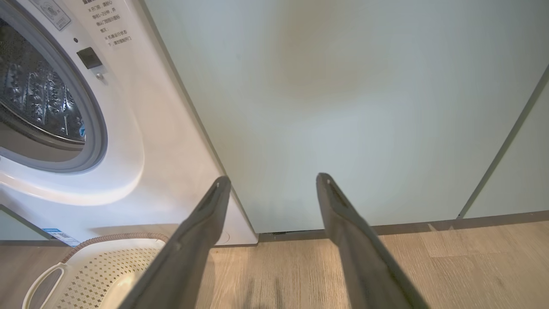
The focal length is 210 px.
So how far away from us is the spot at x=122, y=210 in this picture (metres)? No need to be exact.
0.45 metres.
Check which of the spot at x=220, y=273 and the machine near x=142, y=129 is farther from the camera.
The spot at x=220, y=273.
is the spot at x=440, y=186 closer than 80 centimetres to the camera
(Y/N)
Y.
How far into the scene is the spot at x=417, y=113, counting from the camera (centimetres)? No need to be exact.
26 centimetres.
